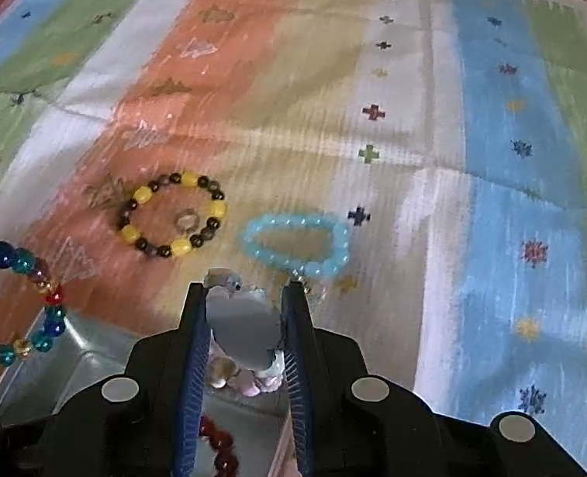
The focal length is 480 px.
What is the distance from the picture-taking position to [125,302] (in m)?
0.30

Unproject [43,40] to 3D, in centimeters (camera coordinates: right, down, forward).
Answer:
(-29.2, -22.8, 47.0)

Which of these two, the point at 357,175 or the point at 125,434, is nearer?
the point at 125,434

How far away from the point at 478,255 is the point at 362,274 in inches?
3.45

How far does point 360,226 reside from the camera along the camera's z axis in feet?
1.13

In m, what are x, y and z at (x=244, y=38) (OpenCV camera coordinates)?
(-0.050, -0.210, 0.469)

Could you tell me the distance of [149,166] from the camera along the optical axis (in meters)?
0.37

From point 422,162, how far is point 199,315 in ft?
0.98

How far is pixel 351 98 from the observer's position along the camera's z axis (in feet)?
1.36

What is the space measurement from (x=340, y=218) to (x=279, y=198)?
0.05 metres

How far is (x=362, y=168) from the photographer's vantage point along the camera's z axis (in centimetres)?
36.8

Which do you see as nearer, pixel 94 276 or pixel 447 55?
pixel 94 276

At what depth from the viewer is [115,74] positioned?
0.43 metres

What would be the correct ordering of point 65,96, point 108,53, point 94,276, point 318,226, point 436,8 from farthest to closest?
point 436,8 → point 108,53 → point 65,96 → point 318,226 → point 94,276

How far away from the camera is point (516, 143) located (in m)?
0.39

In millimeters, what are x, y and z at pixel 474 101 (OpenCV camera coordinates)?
(175, -126, 422)

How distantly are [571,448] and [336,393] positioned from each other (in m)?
0.26

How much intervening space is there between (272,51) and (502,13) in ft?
1.06

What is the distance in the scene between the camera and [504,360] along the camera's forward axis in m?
0.29

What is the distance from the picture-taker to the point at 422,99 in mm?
418

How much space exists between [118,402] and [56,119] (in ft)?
1.29

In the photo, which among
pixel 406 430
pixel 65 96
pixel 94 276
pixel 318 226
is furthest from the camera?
pixel 65 96
